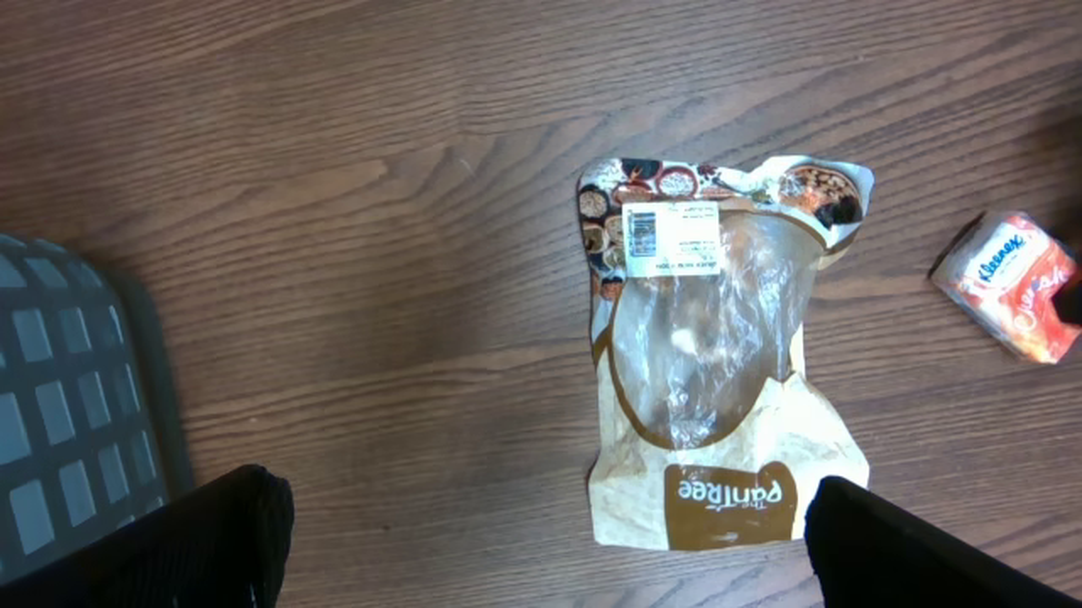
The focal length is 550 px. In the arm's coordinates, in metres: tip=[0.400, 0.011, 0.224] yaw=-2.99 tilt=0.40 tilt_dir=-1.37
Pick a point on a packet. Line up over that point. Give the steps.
Packet: pixel (712, 238)
Spot straight below the gripper: (547, 341)
Error right in the picture ≈ 0.084 m
Error up in the picture ≈ 0.058 m
Picture right, in the arm's axes = (cos(yaw), sin(yaw)) = (cos(-2.99), sin(-2.99)) = (-0.989, -0.151)
Picture up, in the arm's axes = (-sin(yaw), cos(yaw)) = (0.151, -0.989)
Move = error right × picture right + error up × picture up = 0.084 × (-0.989, -0.151) + 0.058 × (0.151, -0.989) = (-0.074, -0.070) m
Target = tip + move = (0.400, 0.011) + (-0.074, -0.070) = (0.326, -0.059) m
Distance to move = √((-0.074)² + (-0.070)²) = 0.102 m
Lined up before moving (within 0.02 m)? 0.102 ≥ 0.02, so no
